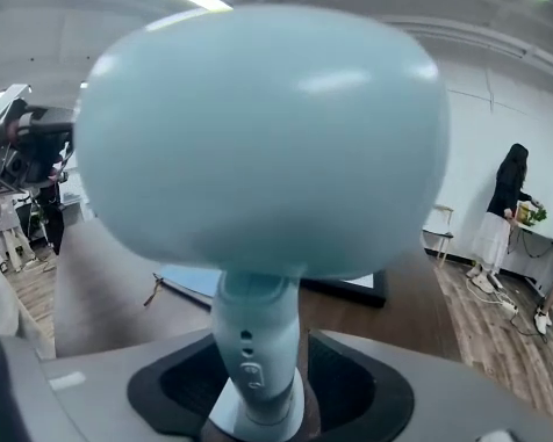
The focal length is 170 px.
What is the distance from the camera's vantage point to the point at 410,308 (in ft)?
0.54

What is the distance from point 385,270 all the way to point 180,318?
0.935 ft

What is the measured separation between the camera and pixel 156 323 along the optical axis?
152mm

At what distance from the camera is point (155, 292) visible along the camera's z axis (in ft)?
0.65

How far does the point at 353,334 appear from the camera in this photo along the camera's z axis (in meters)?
0.14

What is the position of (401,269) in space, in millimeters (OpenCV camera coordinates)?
(202, 73, 242)

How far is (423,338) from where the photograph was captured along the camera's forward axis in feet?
0.40

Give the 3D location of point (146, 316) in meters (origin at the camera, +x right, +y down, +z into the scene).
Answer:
(-0.154, 0.109, 0.159)

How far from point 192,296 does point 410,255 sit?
38.0 centimetres

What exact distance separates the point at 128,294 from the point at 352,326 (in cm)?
29.2

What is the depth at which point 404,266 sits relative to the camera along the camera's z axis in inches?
9.93

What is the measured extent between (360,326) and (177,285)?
22.6 cm

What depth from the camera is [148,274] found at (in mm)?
233

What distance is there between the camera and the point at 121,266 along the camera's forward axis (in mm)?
250

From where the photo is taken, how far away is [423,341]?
119 mm

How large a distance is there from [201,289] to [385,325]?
0.21m

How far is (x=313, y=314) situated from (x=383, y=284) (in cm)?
10.4

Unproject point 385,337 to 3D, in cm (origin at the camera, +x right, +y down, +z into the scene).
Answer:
(10.7, 10.9, 13.2)
